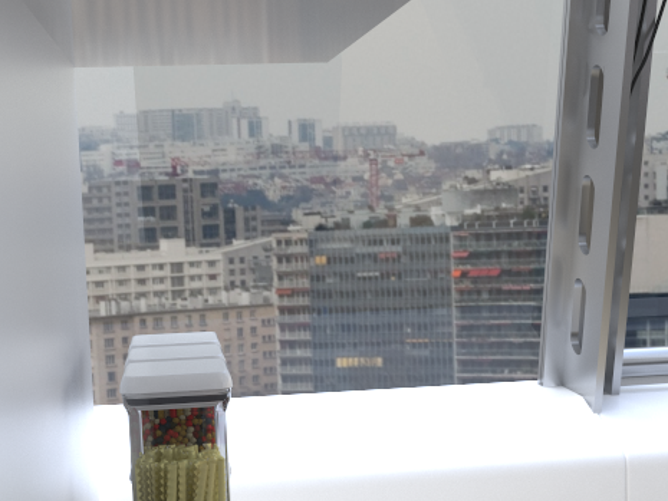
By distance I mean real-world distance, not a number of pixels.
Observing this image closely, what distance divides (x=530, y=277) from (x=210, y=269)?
0.91 meters

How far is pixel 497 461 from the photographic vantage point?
10.5 feet

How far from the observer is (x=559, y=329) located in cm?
365

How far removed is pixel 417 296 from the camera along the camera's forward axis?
3586 millimetres

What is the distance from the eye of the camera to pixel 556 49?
340cm

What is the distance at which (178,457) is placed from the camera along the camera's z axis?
4.21 feet

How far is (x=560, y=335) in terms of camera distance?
3.66 m

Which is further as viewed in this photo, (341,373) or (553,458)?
(341,373)

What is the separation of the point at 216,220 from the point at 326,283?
0.36m

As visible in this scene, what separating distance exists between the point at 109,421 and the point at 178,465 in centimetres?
219

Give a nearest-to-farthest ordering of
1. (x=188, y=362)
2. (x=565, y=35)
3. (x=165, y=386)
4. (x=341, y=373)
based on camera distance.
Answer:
(x=165, y=386), (x=188, y=362), (x=565, y=35), (x=341, y=373)

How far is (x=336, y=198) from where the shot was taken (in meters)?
3.46

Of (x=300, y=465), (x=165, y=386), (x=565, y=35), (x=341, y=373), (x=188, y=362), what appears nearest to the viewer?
(x=165, y=386)

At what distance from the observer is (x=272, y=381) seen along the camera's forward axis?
3614 mm

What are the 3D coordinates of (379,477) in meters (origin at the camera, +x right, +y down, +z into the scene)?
(0.11, 0.57, 3.15)

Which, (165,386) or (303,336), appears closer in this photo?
(165,386)

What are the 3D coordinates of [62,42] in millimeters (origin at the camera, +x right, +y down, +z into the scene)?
(-299, -228, 1420)

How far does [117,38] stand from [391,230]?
7.08 feet

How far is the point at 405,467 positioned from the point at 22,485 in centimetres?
232

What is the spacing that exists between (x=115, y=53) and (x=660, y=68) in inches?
87.7

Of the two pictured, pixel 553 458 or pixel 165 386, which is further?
pixel 553 458

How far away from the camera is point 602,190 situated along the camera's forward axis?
3299mm

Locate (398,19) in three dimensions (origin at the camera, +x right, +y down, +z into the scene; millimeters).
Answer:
(167, -595, 3318)
